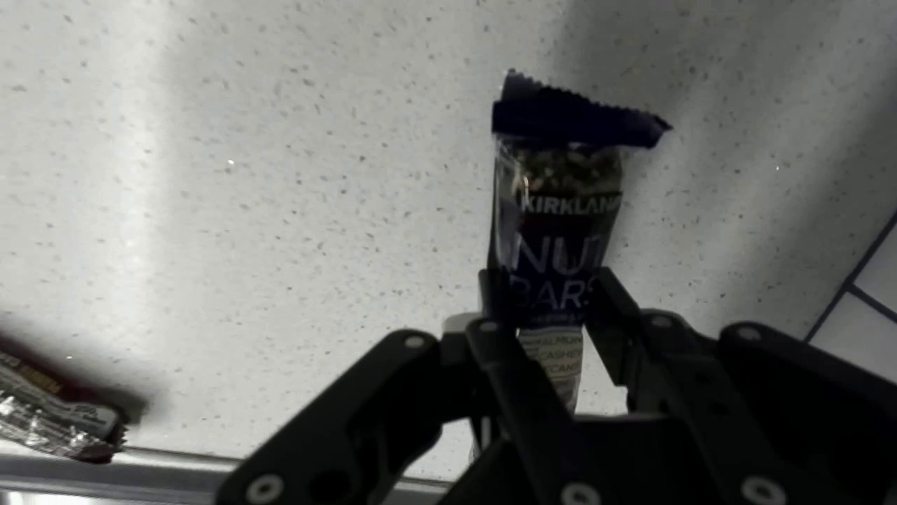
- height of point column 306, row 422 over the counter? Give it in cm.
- 14.9 cm
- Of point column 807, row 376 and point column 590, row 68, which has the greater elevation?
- point column 807, row 376
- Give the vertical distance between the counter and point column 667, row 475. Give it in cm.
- 16.9 cm
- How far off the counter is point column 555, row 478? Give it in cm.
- 17.3 cm
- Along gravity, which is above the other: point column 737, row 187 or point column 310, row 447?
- point column 310, row 447
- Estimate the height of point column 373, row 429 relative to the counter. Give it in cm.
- 14.8 cm
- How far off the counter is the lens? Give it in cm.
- 22.0 cm
